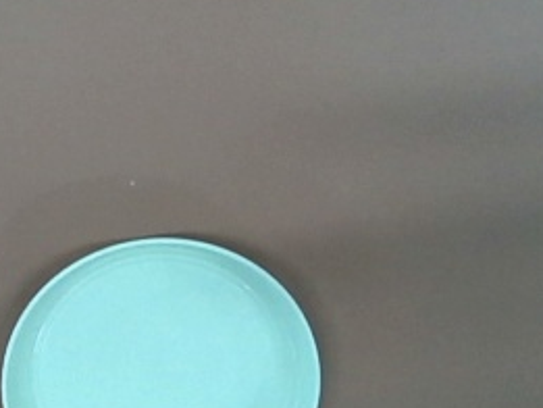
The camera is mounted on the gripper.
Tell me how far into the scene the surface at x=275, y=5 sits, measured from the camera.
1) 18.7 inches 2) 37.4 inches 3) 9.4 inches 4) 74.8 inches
1
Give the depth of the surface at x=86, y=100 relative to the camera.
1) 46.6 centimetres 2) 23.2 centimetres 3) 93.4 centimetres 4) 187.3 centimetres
1
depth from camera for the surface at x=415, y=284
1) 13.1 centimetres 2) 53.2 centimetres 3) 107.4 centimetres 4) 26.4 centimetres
2
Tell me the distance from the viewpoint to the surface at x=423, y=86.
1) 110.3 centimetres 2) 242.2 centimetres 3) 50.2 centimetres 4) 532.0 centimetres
3
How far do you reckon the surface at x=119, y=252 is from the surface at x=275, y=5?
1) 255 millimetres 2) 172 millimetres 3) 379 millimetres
2
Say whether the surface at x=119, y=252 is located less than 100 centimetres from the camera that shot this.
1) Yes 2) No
1
